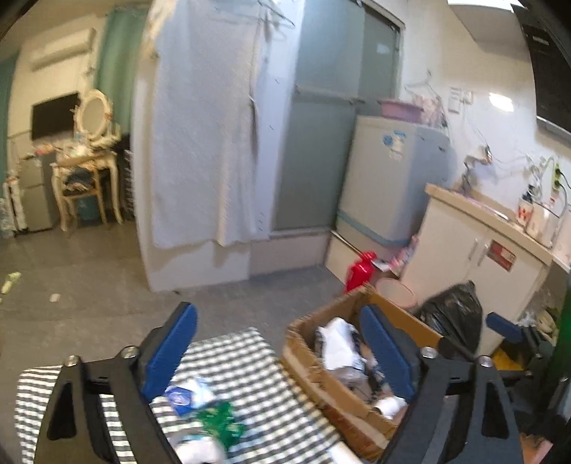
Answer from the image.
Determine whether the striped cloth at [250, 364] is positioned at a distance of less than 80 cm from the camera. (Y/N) Y
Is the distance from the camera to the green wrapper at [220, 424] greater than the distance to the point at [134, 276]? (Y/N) N
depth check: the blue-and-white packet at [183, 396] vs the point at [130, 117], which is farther I'd go with the point at [130, 117].
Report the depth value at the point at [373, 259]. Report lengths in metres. It's roughly 1.140 m from the lens.
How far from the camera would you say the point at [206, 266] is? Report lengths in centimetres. 121.5 cm or so.
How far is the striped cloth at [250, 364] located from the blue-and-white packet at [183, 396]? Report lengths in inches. Straight line: 5.4 in.
